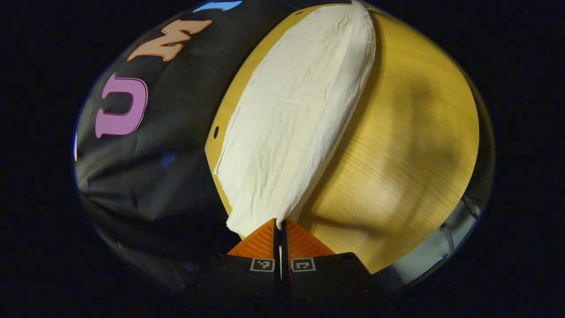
From the viewpoint of this photo, the wooden table @ (397,146) is 0.099 m away.
In camera coordinates, the white trousers @ (295,119) has a depth of 0.189 m.
The camera is separated from the spot at pixel (213,219) by 0.622 m.
The camera's distance to the spot at pixel (332,74) is greater than its distance to the spot at pixel (392,187) by 0.052 m.
